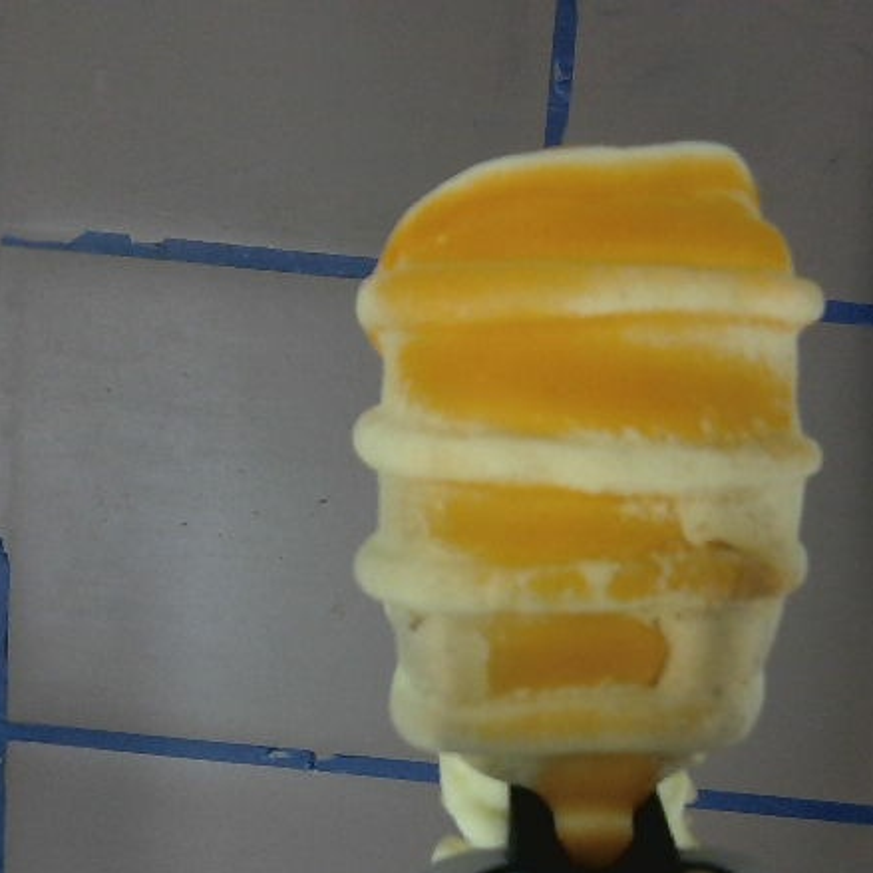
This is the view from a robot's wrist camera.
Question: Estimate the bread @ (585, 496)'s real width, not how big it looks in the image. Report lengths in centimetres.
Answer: about 6.9 cm

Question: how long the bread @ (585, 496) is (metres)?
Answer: about 0.109 m

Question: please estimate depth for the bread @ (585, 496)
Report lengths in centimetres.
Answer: about 13.9 cm

